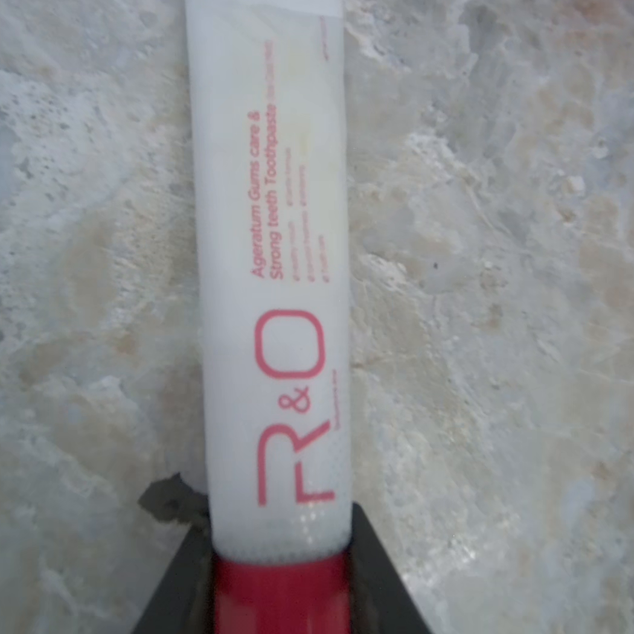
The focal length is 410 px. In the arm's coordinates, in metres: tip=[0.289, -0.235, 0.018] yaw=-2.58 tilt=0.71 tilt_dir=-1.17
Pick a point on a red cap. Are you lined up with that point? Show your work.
Red cap: pixel (276, 605)
Spot straight below the gripper: (284, 514)
Error right in the picture ≈ -0.005 m
Error up in the picture ≈ -0.008 m
Picture right, in the arm's axes = (cos(yaw), sin(yaw)) = (cos(-2.58), sin(-2.58)) = (-0.846, -0.533)
Picture up, in the arm's axes = (-sin(yaw), cos(yaw)) = (0.533, -0.846)
Move = error right * picture right + error up * picture up = -0.005 * (-0.846, -0.533) + (-0.008) * (0.533, -0.846) = (0.000, 0.009) m
Goal = tip + move = (0.289, -0.235) + (0.000, 0.009) = (0.289, -0.226) m
Distance to move = sqrt(0.000^2 + 0.009^2) = 0.009 m
Lined up (within 0.02 m)? 0.009 < 0.02, so yes
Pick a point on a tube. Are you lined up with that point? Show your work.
Tube: pixel (264, 27)
Spot straight below the gripper: (284, 514)
Error right in the picture ≈ -0.006 m
Error up in the picture ≈ 0.115 m
Picture right, in the arm's axes = (cos(yaw), sin(yaw)) = (cos(-2.58), sin(-2.58)) = (-0.846, -0.533)
Picture up, in the arm's axes = (-sin(yaw), cos(yaw)) = (0.533, -0.846)
Move = error right * picture right + error up * picture up = -0.006 * (-0.846, -0.533) + 0.115 * (0.533, -0.846) = (0.066, -0.094) m
Goal = tip + move = (0.289, -0.235) + (0.066, -0.094) = (0.355, -0.329) m
Distance to move = sqrt(0.066^2 + (-0.094)^2) = 0.115 m
Lined up (within 0.02 m)? 0.115 >= 0.02, so no
